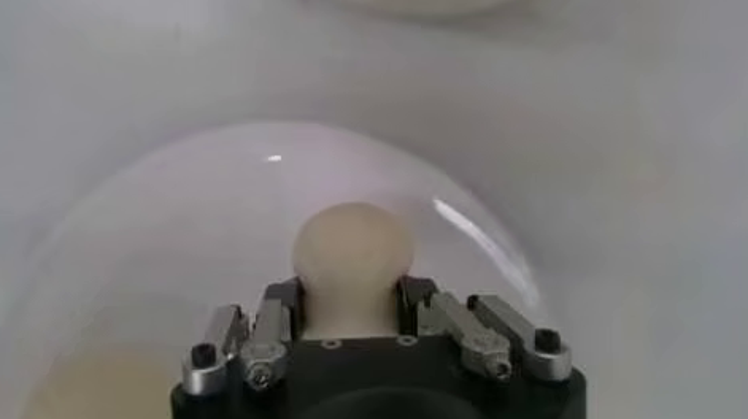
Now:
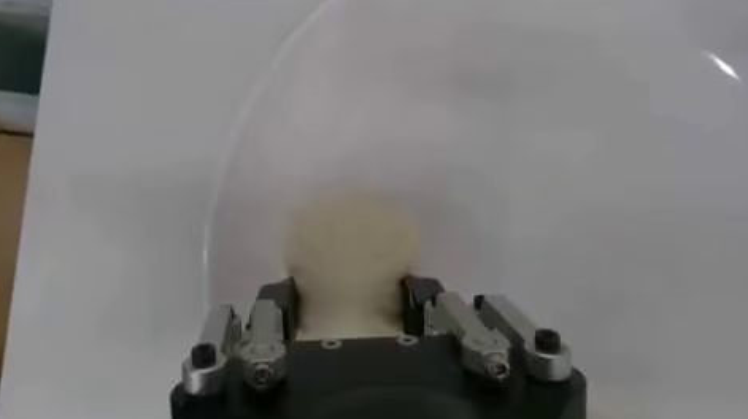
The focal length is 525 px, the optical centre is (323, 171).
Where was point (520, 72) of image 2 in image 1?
[272, 236]
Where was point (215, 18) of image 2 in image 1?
[19, 170]
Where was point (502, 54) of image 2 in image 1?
[259, 221]
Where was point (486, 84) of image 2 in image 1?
[245, 245]
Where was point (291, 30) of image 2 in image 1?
[87, 186]
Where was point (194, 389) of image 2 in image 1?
on the gripper
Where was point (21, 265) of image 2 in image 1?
out of view
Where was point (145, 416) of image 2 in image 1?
out of view
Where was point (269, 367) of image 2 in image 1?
on the gripper
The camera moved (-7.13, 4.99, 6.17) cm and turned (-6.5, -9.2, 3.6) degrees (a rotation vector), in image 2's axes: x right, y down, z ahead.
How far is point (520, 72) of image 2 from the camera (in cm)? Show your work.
Same point in image 1: (272, 236)
Lens distortion: small
Without the rotation = (272, 236) rotated by (6.5, 9.2, -3.6) degrees = (359, 176)
Parallax in x = 359 - 520 = -161 px
Pixels from centre = 359 - 323 = 36 px
Depth = (focal length × move right - pixels from centre × move ahead) / parallax = (525 × (-7.13) - 36 × 6.17) / (-161) = (-3743.25 - 222.12) / (-161) = -3965.37 / (-161) = 24.6 cm
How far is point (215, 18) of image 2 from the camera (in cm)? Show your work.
Same point in image 1: (19, 170)
Lens distortion: small
Without the rotation = (19, 170) rotated by (6.5, 9.2, -3.6) degrees = (120, 128)
Parallax in y = 128 - 18 = 110 px
Pixels from centre = 128 - 171 = -43 px
Depth = (focal length × move down - pixels from centre × move ahead) / parallax = (525 × 4.99 - (-43) × 6.17) / 110 = (2619.75 - (-265.31)) / 110 = 2885.06 / 110 = 26.2 cm
